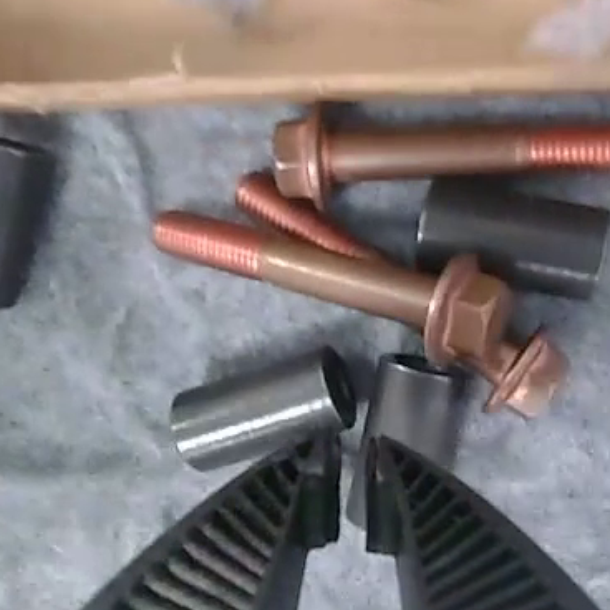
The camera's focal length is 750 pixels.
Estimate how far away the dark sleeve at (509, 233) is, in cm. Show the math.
Physical size: about 3.4 cm
Endpoints: (419, 214), (602, 254)
Size in the image = sqrt((602 - 419)^2 + (254 - 214)^2) = 187 px
Distance from the camera = focal length * physical size / size in the image = 750 * 3.4 / 187 = 13.6 cm
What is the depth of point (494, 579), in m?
0.095
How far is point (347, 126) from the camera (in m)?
0.155
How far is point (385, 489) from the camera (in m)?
0.114
